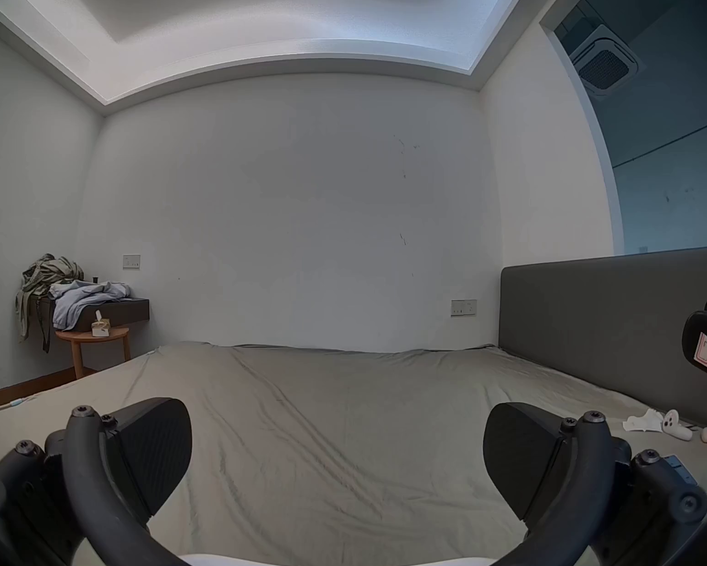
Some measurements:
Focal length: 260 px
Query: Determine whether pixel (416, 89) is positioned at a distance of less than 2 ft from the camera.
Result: No.
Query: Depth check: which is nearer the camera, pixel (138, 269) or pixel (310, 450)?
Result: Pixel (310, 450).
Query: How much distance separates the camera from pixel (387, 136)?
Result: Approx. 4.9 ft.
